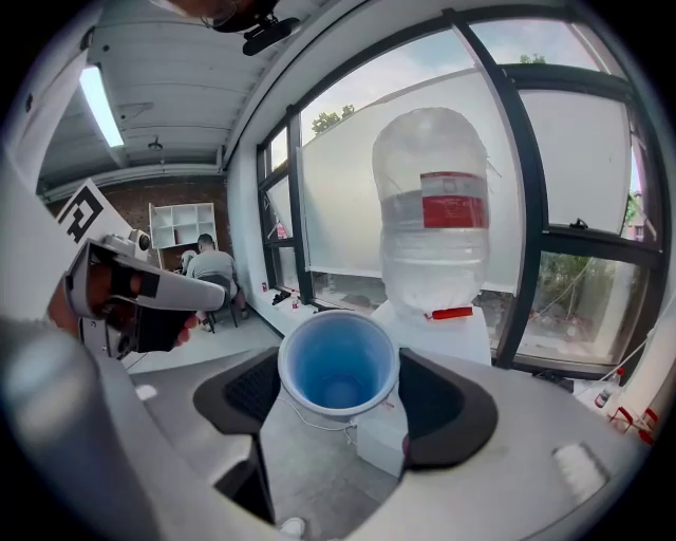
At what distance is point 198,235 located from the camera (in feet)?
7.028

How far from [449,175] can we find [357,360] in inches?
11.99

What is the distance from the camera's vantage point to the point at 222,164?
2.176 metres

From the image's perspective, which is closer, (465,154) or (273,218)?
(465,154)

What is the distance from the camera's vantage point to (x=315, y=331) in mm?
101

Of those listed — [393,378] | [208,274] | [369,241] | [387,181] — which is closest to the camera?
[393,378]

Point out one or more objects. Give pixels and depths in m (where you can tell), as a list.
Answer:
- dispenser [449,329]: 0.300 m
- cup [338,362]: 0.109 m
- large clear bottle [433,212]

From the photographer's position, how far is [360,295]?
51.54 inches

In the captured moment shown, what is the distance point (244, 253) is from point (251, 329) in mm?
1072

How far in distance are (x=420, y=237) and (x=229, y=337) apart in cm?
225.3

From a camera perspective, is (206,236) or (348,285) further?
(206,236)

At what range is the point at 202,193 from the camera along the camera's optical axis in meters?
2.224

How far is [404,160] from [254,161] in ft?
8.398

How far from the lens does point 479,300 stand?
72.3 centimetres

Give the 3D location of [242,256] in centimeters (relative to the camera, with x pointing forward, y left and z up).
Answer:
(223.2, 144.1, 22.2)

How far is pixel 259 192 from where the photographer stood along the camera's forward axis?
2.038 metres

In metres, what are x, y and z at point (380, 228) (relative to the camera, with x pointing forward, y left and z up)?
(1.004, -0.288, 0.275)

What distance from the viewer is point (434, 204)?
23.5 centimetres
